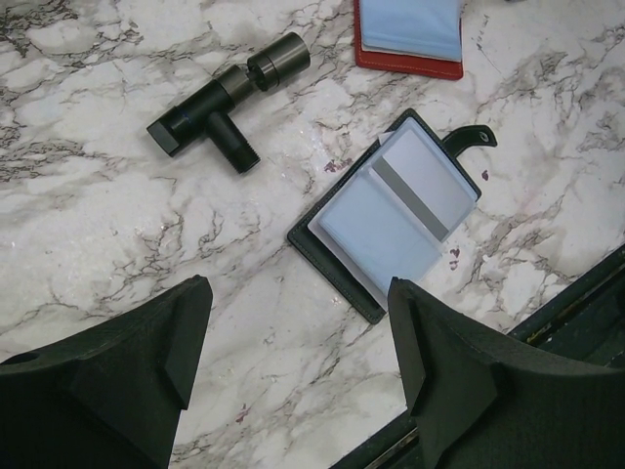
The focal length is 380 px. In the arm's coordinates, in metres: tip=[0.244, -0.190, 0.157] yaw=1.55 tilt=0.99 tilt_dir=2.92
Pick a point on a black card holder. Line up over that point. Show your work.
Black card holder: pixel (472, 136)
Spot straight below the gripper: (249, 281)
Gap right in the picture ≈ 0.184 m
Gap up in the picture ≈ 0.122 m
Picture right, in the arm's axes = (cos(yaw), sin(yaw)) = (cos(1.55), sin(1.55)) = (0.021, 1.000)
Picture up, in the arm's axes = (-sin(yaw), cos(yaw)) = (-1.000, 0.021)
Move = gap right × picture right + gap up × picture up = 0.184 × (0.021, 1.000) + 0.122 × (-1.000, 0.021) = (-0.118, 0.187) m
Target = tip + move = (0.244, -0.190) + (-0.118, 0.187) = (0.126, -0.003) m
Length of the move = √((-0.118)² + 0.187²) = 0.221 m
Lined up before moving (within 0.02 m)? 0.221 ≥ 0.02, so no
